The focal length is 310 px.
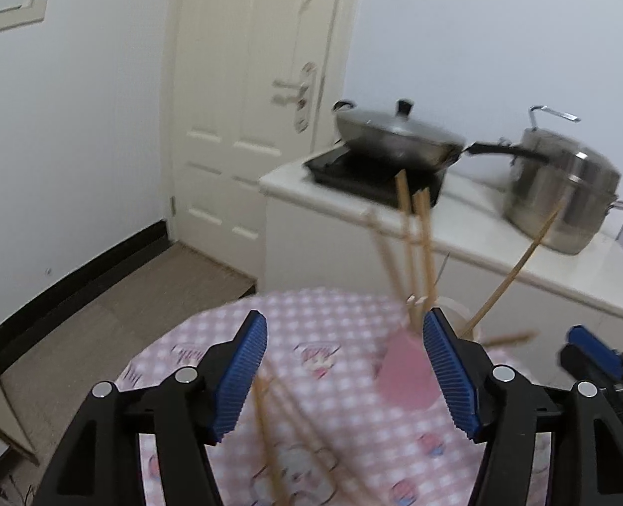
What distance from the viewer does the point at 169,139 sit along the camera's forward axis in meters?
1.388

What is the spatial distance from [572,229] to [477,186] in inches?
14.39

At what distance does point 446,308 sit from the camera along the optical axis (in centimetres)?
30.1

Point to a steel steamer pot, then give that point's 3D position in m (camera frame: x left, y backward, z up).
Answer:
[562,189], at (-0.501, -0.458, 0.124)

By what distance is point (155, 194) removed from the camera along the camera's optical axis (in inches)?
61.16

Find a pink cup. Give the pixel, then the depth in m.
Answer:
(404, 372), 0.275 m

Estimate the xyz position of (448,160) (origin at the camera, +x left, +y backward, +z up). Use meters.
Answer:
(-0.285, -0.581, 0.193)

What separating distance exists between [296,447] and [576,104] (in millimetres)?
1057

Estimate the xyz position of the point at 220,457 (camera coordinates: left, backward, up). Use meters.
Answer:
(0.093, -0.239, -0.196)

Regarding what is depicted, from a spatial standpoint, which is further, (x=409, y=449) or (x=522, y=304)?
(x=522, y=304)

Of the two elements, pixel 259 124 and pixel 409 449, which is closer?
pixel 409 449

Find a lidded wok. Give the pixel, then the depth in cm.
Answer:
(392, 136), 55.5 cm

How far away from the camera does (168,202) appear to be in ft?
5.217

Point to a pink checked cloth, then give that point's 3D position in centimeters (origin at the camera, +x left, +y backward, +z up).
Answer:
[343,407], at (-3.0, -30.2, -16.7)

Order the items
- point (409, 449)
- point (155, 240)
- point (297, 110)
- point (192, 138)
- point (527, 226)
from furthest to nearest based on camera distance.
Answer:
point (155, 240) > point (192, 138) > point (297, 110) > point (527, 226) > point (409, 449)

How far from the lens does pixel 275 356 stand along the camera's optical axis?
35.3cm

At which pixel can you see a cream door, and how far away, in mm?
[254, 94], 1065 mm

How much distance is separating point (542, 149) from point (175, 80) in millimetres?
1480

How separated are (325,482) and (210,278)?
54.48 inches

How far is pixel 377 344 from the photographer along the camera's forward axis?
38.2 cm

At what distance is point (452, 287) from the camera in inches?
20.63

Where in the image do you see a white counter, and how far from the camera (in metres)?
(486,238), 0.529 metres

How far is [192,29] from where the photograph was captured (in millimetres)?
1034
